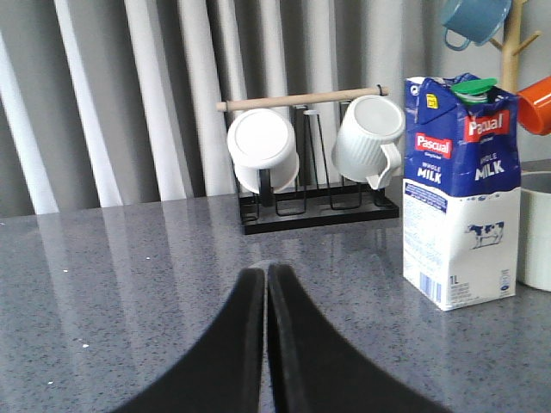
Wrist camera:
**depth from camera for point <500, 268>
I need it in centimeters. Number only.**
37.0

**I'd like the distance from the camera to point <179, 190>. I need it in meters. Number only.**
0.762

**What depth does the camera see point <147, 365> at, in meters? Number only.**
0.345

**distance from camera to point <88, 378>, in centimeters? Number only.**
33.7

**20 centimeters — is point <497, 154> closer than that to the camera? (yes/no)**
no

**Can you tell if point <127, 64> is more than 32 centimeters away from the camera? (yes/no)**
yes

